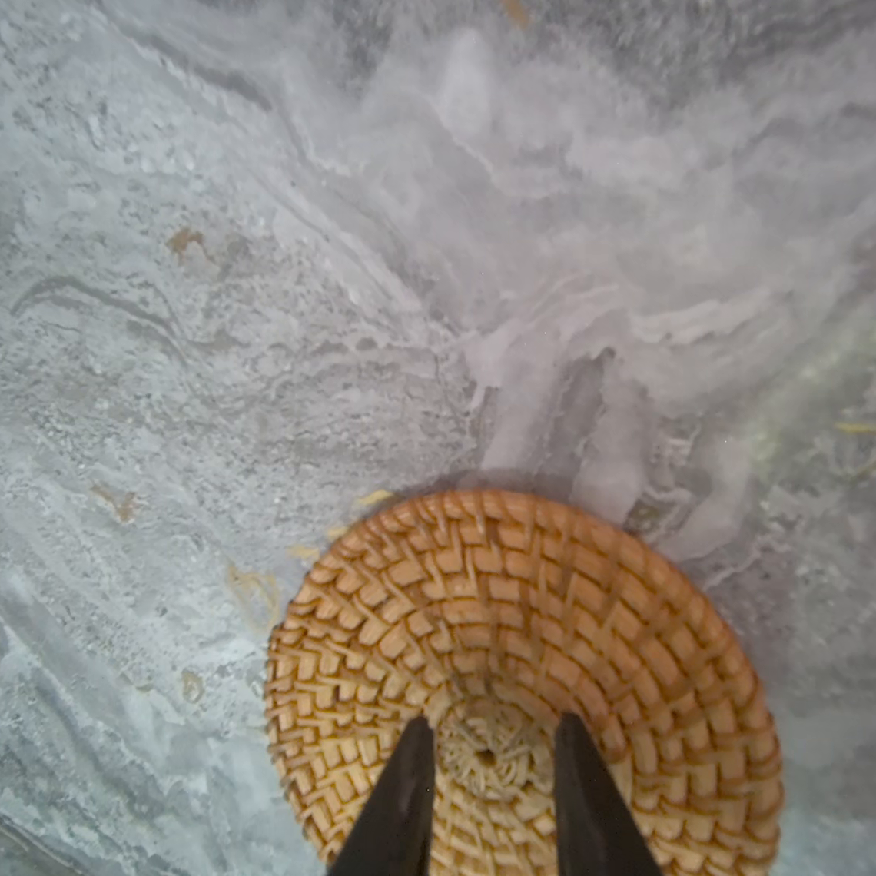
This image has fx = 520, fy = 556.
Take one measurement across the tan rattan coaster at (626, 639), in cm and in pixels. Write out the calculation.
Real span ≈ 10.4 cm
Edge pixels: (266, 705), (765, 705)
Span in pixels = 765 − 266 = 499 px
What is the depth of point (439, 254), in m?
0.097
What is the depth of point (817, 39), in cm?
7.6
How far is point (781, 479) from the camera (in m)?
0.088
